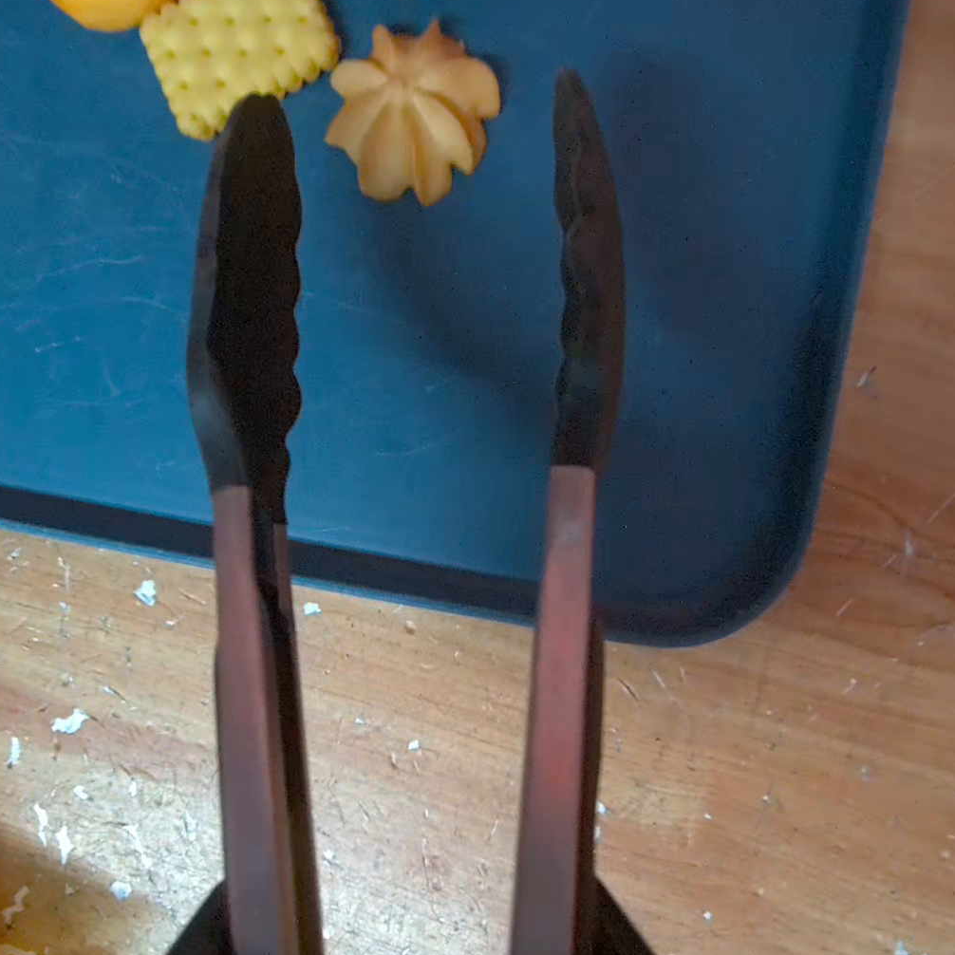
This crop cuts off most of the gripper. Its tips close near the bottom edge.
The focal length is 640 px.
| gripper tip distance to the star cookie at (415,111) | 172 mm |
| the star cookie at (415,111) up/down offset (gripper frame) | up: 109 mm |
